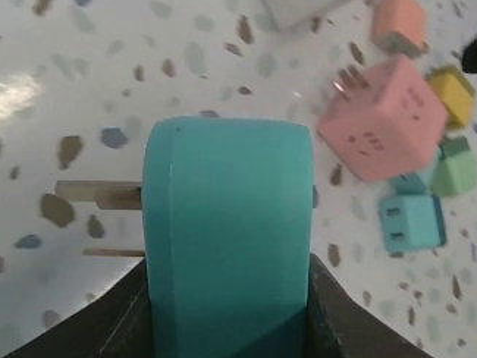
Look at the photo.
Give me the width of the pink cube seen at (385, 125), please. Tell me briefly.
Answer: I'd estimate 0.080 metres.
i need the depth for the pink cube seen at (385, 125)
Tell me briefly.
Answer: I'd say 0.372 metres.
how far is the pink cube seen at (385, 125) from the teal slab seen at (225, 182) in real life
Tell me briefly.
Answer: It comes to 0.281 metres.
